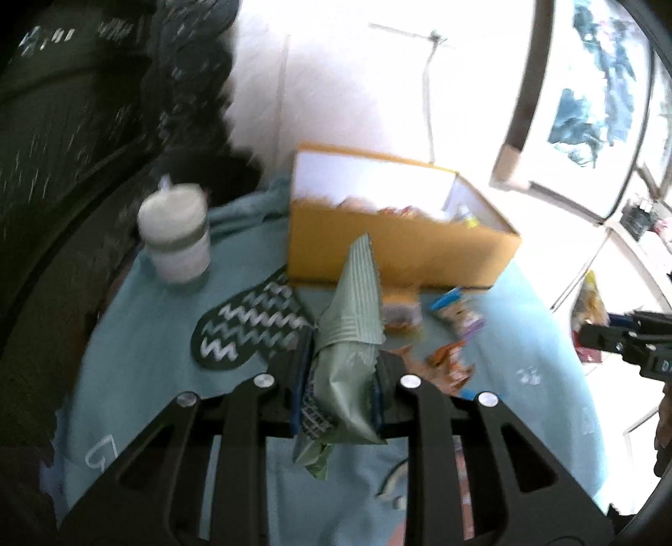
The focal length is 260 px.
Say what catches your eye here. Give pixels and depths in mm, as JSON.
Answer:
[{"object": "pale green snack pouch", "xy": [351, 336], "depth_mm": 87}, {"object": "dark zigzag-patterned mitt", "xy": [252, 332], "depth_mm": 267}, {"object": "white lidded cup", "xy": [177, 235], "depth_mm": 227}]

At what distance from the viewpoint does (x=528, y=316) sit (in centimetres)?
34.4

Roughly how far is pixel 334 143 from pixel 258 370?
39.5 cm

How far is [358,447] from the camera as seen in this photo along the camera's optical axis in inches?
7.44

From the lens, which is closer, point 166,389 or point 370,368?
point 370,368

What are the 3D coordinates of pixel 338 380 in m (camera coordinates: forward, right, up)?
(0.078, 0.001, -0.036)

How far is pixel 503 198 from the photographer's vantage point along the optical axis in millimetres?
527

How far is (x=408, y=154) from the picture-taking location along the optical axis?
458 millimetres

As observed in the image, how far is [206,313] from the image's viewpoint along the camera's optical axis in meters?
0.27

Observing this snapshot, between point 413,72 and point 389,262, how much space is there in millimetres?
347

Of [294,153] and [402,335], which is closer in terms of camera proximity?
[402,335]

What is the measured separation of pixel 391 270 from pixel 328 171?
0.762 ft

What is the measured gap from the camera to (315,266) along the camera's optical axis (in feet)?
0.98

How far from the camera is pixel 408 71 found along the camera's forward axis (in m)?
0.34

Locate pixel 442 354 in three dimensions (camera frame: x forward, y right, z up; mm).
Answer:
(248, 114, -92)

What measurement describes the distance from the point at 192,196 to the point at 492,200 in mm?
616

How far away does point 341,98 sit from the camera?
14.92 inches

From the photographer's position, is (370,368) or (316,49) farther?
(316,49)
